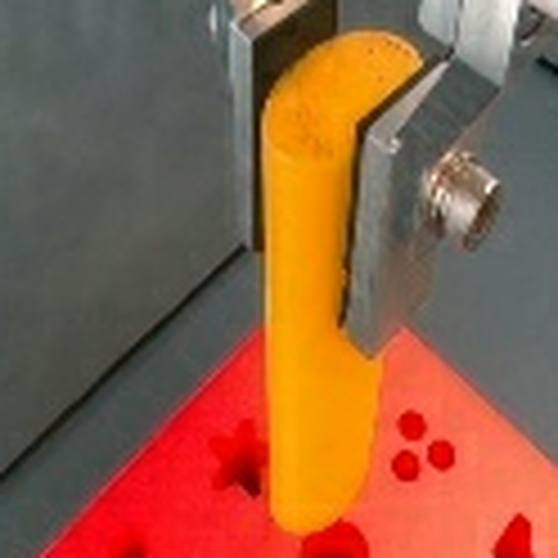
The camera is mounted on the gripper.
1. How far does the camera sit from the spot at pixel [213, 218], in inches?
19.6
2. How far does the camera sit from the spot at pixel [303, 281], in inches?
5.4
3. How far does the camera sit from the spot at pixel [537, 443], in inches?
17.0
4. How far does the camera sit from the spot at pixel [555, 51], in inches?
24.5
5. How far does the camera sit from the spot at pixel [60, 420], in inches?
17.5
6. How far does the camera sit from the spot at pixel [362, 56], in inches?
5.5
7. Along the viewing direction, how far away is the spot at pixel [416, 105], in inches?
4.4
